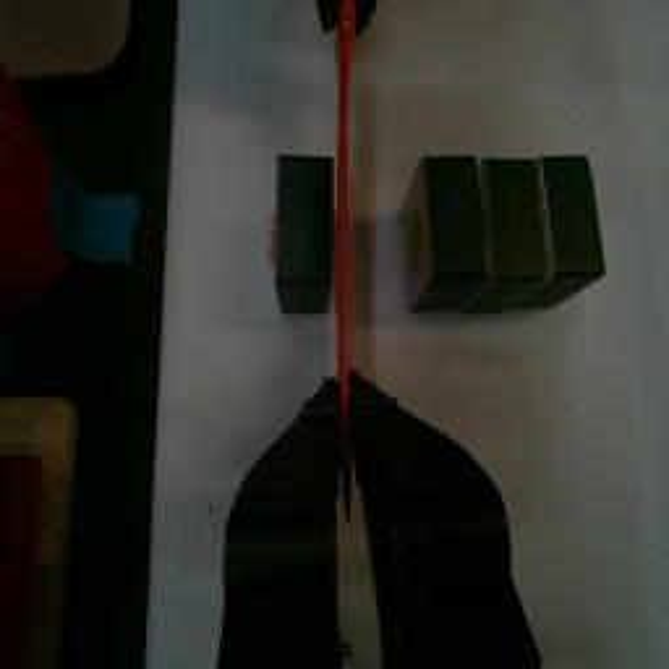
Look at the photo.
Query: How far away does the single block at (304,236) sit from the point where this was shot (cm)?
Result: Estimated at 12.4 cm.
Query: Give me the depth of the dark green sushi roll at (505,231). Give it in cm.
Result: The depth is 12.3 cm.
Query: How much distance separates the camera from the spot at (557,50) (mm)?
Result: 175 mm or so.
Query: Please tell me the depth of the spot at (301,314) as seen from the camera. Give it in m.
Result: 0.152 m from the camera.
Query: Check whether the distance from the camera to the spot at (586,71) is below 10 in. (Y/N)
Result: Y
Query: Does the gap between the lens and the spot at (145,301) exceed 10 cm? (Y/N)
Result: Y
